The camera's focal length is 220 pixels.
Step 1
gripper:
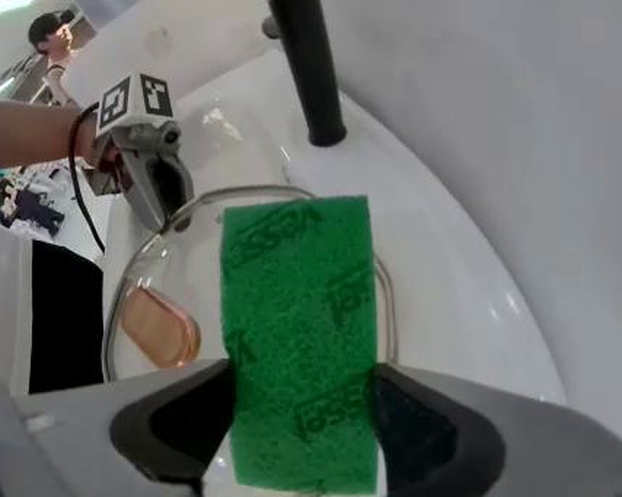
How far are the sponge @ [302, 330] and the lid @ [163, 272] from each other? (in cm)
I'd say 21.9 centimetres.
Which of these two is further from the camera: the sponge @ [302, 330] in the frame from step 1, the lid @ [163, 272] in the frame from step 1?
I'd go with the lid.
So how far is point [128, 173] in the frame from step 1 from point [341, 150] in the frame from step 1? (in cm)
23.2 centimetres
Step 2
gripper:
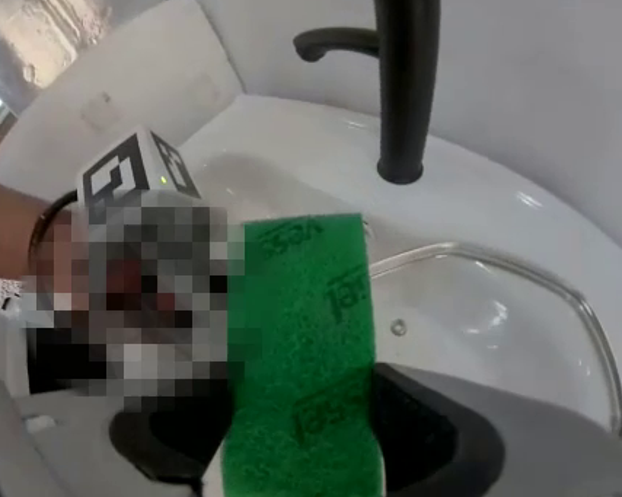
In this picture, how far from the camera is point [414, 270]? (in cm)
About 16.3 centimetres from the camera.
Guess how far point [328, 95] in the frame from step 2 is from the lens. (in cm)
Depth: 27.4 centimetres.
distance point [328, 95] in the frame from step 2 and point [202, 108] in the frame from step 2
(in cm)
I get 26.5 centimetres.
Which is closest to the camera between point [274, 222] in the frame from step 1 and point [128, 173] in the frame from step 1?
Point [274, 222] in the frame from step 1 is closer to the camera.
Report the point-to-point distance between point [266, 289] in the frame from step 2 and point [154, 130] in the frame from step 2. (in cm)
Straight line: 43.1 centimetres.
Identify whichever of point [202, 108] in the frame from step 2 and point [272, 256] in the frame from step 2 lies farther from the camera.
Point [202, 108] in the frame from step 2 lies farther out.
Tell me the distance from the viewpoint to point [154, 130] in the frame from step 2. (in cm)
Depth: 32.7 centimetres.
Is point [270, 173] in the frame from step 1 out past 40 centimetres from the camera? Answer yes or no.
No.
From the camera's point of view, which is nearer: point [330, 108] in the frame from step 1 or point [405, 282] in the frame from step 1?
Point [405, 282] in the frame from step 1, it seems.
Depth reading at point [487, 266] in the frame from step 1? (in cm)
That's 15.1 centimetres.
